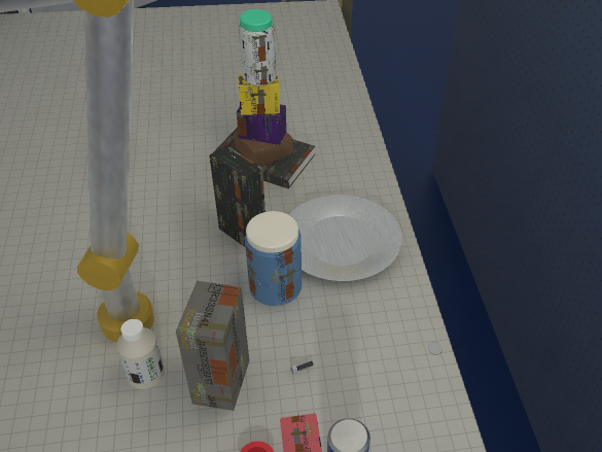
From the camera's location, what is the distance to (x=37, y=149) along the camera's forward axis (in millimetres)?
1482

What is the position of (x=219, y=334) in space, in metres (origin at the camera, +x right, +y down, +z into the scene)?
(-0.105, 0.141, 0.917)

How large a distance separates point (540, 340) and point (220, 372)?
0.953 meters

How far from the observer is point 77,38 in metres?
1.801

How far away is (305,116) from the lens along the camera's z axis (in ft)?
5.123

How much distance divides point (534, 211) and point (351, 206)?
524 mm

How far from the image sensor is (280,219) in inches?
44.06

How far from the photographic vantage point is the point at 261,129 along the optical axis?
4.499 feet

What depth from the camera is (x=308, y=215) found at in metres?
1.318

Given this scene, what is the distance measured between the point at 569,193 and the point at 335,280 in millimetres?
569

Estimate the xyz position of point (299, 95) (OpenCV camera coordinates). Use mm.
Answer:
(-2, -302, 1622)

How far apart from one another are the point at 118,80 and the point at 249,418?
0.516m

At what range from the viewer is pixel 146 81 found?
1662mm

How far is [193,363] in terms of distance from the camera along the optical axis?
969 mm

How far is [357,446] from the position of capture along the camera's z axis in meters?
0.847

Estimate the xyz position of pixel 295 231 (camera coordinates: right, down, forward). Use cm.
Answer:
(-0.8, 0.8, 110.0)

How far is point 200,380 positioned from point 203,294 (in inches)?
5.02

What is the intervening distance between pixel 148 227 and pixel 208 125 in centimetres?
32.5
